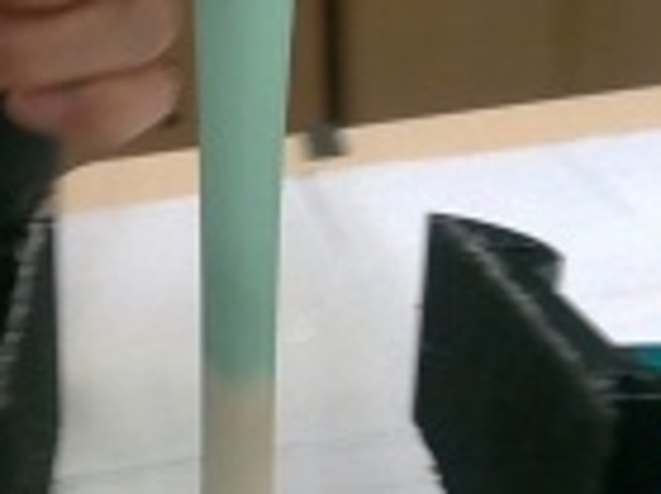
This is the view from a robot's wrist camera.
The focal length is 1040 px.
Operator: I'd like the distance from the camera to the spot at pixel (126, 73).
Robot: 19.7 centimeters
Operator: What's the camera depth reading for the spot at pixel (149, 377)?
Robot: 37.3 centimeters
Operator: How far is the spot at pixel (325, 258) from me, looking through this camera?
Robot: 44.6 centimeters
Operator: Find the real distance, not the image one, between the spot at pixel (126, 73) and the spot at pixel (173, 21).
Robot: 1.3 centimeters
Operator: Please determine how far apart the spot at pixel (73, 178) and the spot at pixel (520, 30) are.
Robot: 149.9 centimeters
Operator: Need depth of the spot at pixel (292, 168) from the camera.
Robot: 55.2 centimeters
